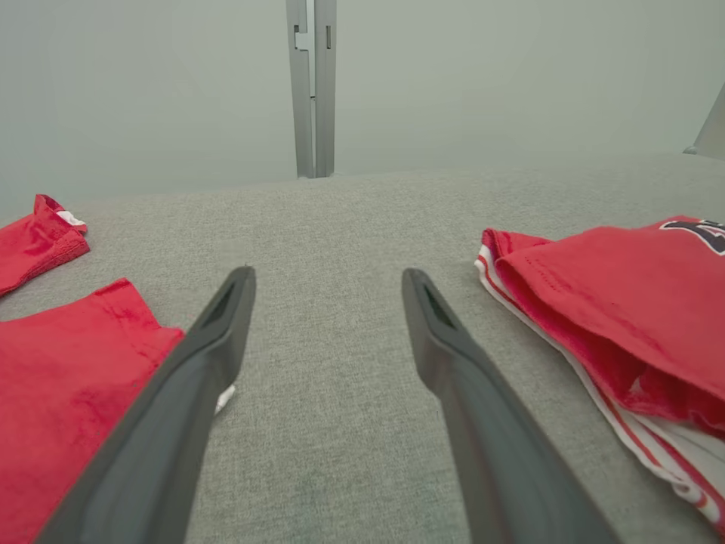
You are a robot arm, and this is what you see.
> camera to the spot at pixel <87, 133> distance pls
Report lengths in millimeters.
Depth: 572 mm.
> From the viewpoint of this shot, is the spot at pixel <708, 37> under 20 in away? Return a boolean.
false
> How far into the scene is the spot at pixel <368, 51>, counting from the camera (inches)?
25.1 in or so.
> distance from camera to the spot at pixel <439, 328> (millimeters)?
Around 91 mm.
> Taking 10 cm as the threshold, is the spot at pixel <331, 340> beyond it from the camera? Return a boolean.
true
